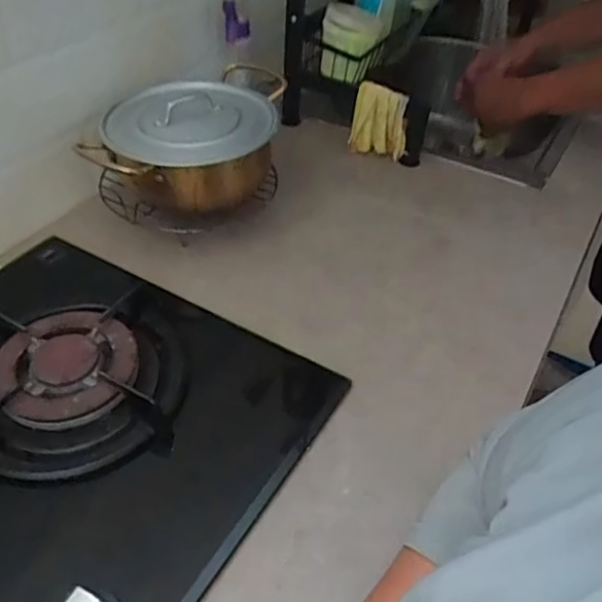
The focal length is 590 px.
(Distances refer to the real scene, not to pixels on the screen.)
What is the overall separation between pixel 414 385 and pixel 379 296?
5.62 inches

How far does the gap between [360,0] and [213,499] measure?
77.7 centimetres

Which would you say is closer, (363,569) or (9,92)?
(363,569)

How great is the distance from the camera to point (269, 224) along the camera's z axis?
0.745 m

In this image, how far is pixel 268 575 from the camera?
0.453 metres

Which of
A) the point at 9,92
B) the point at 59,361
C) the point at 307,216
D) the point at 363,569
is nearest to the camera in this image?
the point at 363,569

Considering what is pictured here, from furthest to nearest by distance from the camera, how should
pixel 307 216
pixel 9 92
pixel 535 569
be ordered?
pixel 307 216 → pixel 9 92 → pixel 535 569

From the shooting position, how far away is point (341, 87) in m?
0.914

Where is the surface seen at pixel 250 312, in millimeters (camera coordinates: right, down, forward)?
(-55, 13, 645)

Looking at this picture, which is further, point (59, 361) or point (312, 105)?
point (312, 105)

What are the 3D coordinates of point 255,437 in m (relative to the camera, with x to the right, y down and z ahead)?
(-0.043, 0.127, 0.554)

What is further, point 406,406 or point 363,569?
point 406,406

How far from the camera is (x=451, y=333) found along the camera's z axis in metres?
0.649

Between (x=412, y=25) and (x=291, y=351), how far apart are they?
29.84 inches

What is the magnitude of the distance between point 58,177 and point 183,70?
0.346m

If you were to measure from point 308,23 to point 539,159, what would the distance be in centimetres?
39.4

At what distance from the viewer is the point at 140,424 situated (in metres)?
0.515

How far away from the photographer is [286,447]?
0.549 metres

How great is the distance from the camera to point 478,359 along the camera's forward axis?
0.615 metres

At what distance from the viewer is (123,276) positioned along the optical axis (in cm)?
67.8

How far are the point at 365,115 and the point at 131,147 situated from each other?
35.9 cm

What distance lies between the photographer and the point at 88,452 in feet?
1.681

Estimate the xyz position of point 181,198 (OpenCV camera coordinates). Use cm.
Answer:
(-13.5, -11.5, 67.2)
